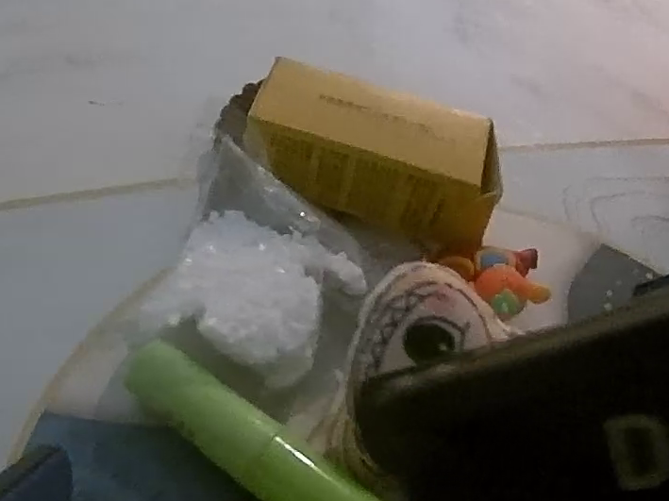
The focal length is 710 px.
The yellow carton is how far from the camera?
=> approximately 18 centimeters
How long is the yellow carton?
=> approximately 7 centimeters
